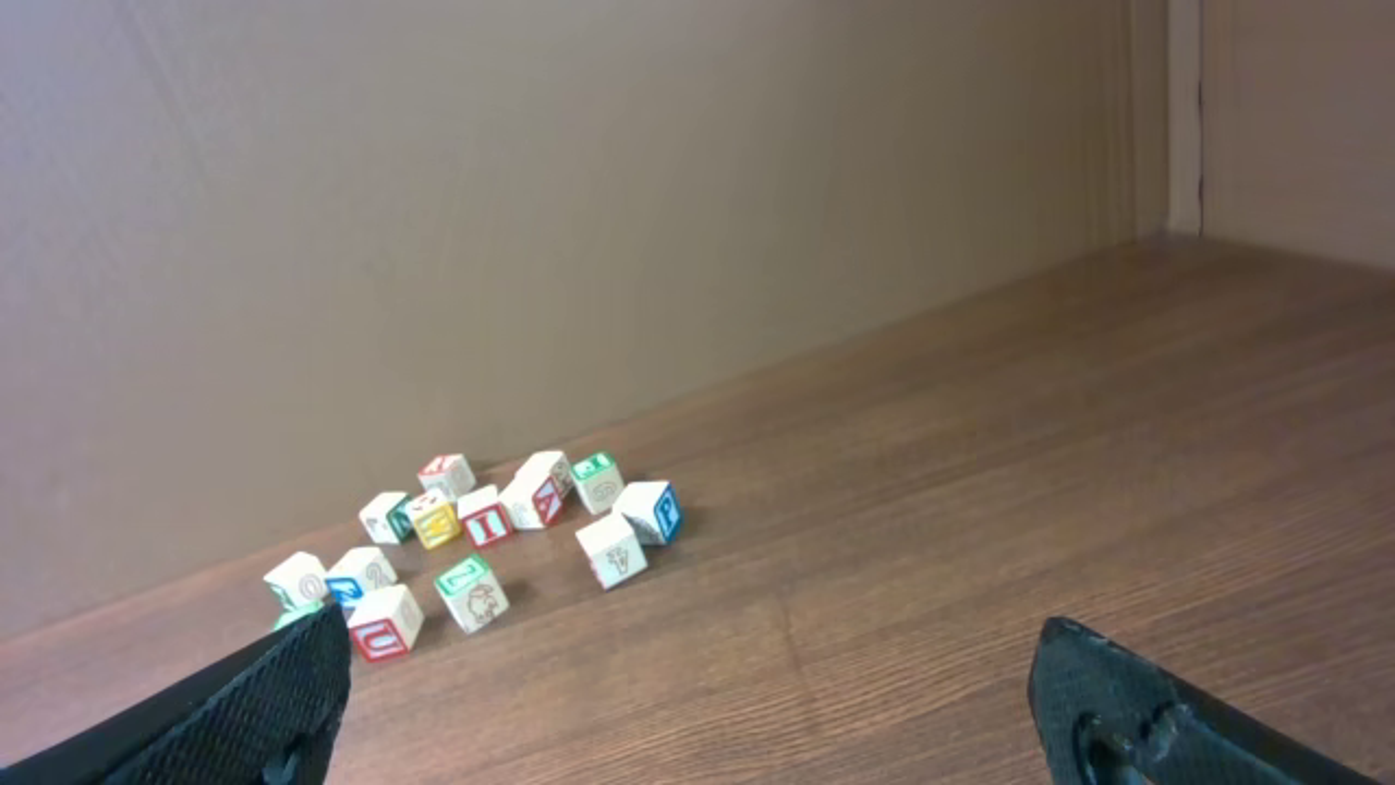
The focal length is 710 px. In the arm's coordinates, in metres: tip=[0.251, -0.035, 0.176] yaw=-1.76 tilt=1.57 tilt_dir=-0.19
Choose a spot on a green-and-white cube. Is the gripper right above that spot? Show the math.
Green-and-white cube: pixel (598, 480)
Spot straight below the gripper: below the picture
Error right in the picture ≈ -0.121 m
Error up in the picture ≈ 0.360 m
Picture right, in the arm's axes = (cos(yaw), sin(yaw)) = (cos(-1.76), sin(-1.76)) = (-0.188, -0.982)
Picture up, in the arm's axes = (-sin(yaw), cos(yaw)) = (0.982, -0.188)
Move = error right × picture right + error up × picture up = -0.121 × (-0.188, -0.982) + 0.360 × (0.982, -0.188) = (0.376, 0.051) m
Goal = tip + move = (0.251, -0.035) + (0.376, 0.051) = (0.627, 0.016) m
Distance to move = √(0.376² + 0.051²) = 0.379 m
Lined up (within 0.02 m)? 0.379 ≥ 0.02, so no
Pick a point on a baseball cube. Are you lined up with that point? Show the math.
Baseball cube: pixel (467, 585)
Spot straight below the gripper: below the picture
Error right in the picture ≈ -0.193 m
Error up in the picture ≈ 0.269 m
Picture right, in the arm's axes = (cos(yaw), sin(yaw)) = (cos(-1.76), sin(-1.76)) = (-0.188, -0.982)
Picture up, in the arm's axes = (-sin(yaw), cos(yaw)) = (0.982, -0.188)
Move = error right × picture right + error up × picture up = -0.193 × (-0.188, -0.982) + 0.269 × (0.982, -0.188) = (0.300, 0.139) m
Goal = tip + move = (0.251, -0.035) + (0.300, 0.139) = (0.551, 0.104) m
Distance to move = √(0.300² + 0.139²) = 0.331 m
Lined up (within 0.02 m)? 0.331 ≥ 0.02, so no
